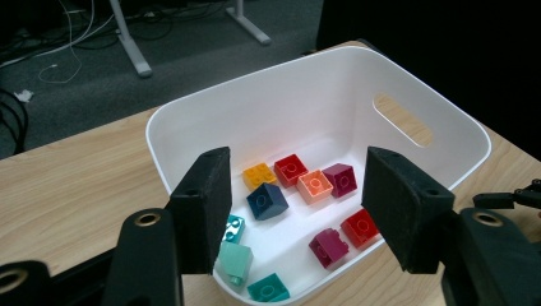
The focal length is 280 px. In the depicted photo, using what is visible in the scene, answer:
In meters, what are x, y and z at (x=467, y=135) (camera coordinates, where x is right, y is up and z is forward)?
(0.180, 0.016, 0.252)

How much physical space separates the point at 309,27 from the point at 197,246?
2.08 m

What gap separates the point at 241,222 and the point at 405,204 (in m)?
0.25

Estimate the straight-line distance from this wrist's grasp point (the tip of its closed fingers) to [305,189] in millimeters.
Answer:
223

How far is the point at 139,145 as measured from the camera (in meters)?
0.38

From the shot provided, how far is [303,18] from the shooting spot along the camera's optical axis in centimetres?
199.8

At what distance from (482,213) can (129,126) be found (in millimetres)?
428

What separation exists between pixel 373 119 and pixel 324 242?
16.5cm

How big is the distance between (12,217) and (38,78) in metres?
1.44

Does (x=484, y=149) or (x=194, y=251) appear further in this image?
(x=484, y=149)

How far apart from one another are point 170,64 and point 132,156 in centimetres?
130.8

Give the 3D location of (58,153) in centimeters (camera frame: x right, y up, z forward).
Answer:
(-28.2, 0.0, 36.4)

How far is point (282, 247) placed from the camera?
1.007ft

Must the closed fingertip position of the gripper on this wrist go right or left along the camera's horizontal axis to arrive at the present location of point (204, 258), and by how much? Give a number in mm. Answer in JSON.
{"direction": "left", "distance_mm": 27}

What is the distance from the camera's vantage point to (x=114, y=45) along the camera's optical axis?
1591 mm

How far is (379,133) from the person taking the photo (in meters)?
0.34

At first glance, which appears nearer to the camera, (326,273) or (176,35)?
(326,273)

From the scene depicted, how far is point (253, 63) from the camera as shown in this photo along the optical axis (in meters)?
1.60

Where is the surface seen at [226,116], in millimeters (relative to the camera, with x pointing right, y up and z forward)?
(-45, 37, 281)

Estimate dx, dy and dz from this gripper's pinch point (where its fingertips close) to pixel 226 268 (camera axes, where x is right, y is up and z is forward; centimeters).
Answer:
(-5.2, -10.2, 14.8)

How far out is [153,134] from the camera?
0.22 meters

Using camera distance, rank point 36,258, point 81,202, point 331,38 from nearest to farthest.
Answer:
point 36,258, point 81,202, point 331,38

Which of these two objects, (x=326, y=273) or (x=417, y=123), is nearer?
(x=326, y=273)

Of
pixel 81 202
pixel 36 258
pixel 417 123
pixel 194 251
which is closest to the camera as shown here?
pixel 194 251

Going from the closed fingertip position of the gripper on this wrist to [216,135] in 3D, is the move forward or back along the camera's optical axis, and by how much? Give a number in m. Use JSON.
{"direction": "forward", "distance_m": 0.176}

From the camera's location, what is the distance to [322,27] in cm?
153.6

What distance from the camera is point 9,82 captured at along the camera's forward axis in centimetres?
132.8
